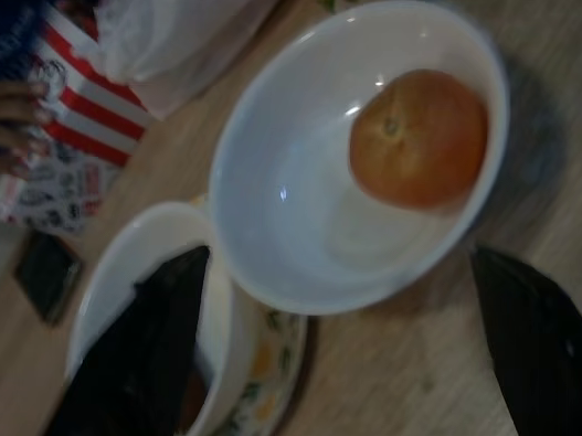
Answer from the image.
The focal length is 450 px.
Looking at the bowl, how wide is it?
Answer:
150 millimetres.
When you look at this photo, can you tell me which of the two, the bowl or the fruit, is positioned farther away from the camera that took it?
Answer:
The bowl.
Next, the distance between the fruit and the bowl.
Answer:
102 millimetres.
